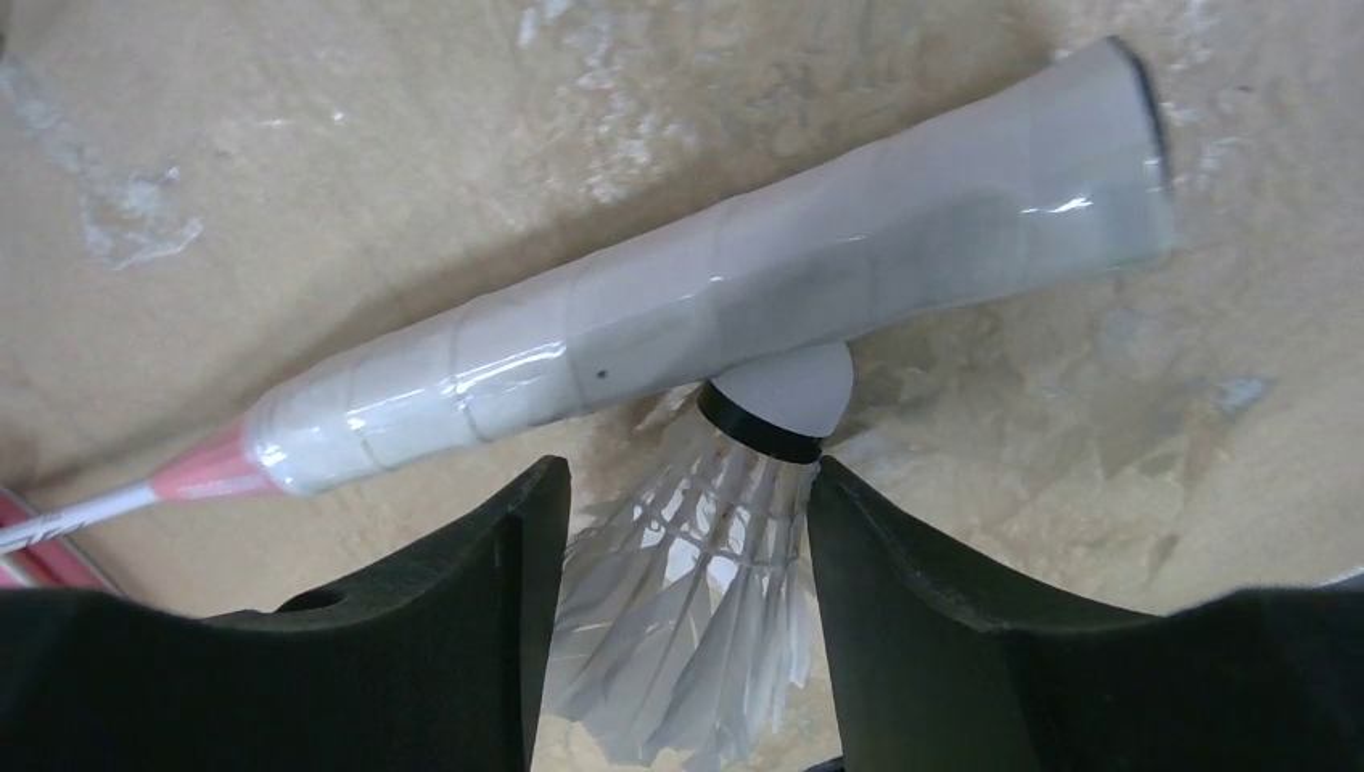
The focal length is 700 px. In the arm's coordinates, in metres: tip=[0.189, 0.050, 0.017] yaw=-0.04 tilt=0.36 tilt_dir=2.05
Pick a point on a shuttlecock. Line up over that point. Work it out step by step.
Shuttlecock: pixel (679, 655)
Spot straight below the gripper: (687, 468)
Offset right in the image: about 0.005 m
Offset up in the image: about -0.021 m
Image right, in the arm's axes = (cos(yaw), sin(yaw)) = (cos(-0.04), sin(-0.04)) = (0.999, -0.040)
Image up, in the arm's axes = (-sin(yaw), cos(yaw)) = (0.040, 0.999)
Move = offset right * image right + offset up * image up = 0.005 * (0.999, -0.040) + (-0.021) * (0.040, 0.999) = (0.004, -0.021) m
Goal = tip + move = (0.189, 0.050) + (0.004, -0.021) = (0.193, 0.029) m
Length of the move = sqrt(0.004^2 + (-0.021)^2) = 0.021 m
Already lined up (within 0.02 m)? 0.021 >= 0.02, so no
